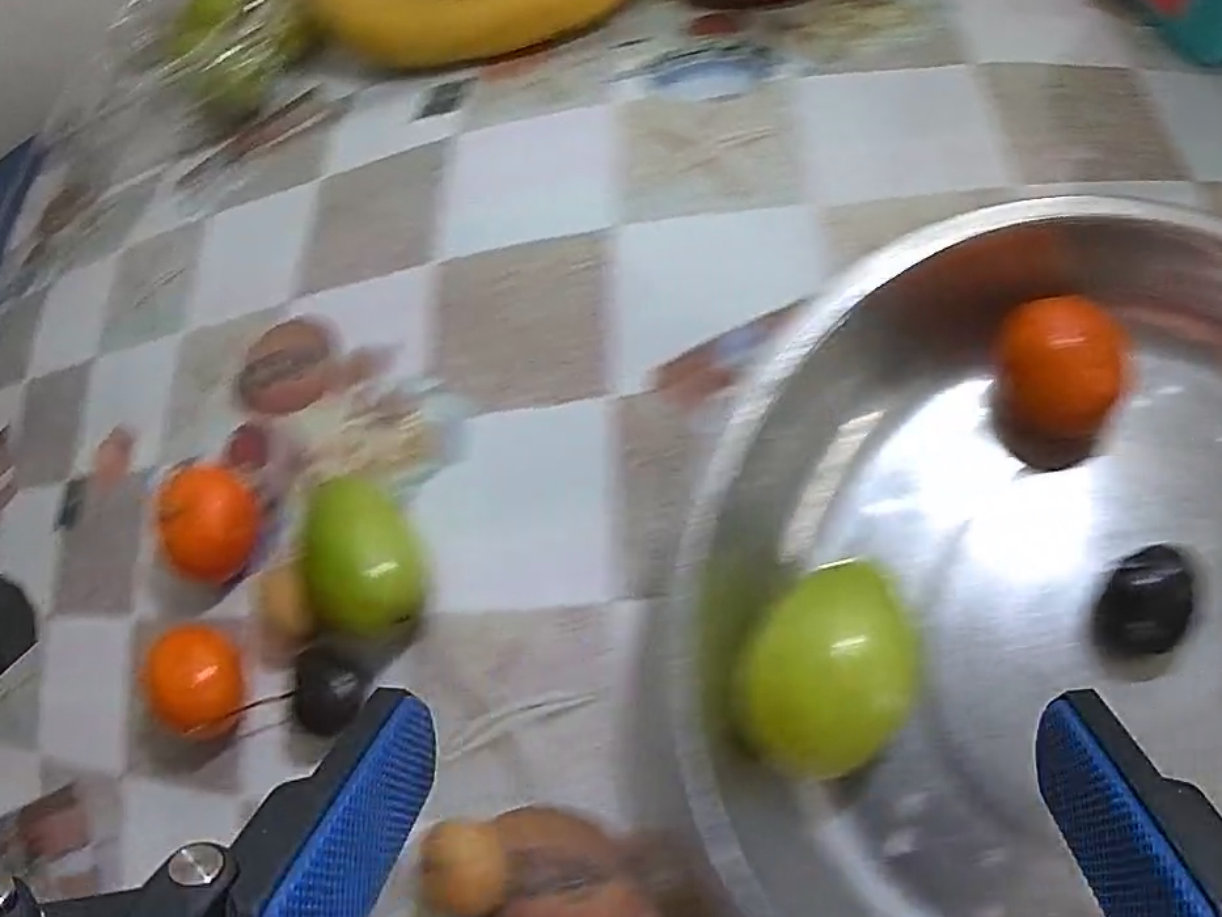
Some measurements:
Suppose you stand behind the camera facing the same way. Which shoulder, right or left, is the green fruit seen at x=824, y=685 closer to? right
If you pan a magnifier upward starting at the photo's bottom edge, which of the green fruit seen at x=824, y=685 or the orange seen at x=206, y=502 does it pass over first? the green fruit
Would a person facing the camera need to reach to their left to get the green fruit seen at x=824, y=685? yes
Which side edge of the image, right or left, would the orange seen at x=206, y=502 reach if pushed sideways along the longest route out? right
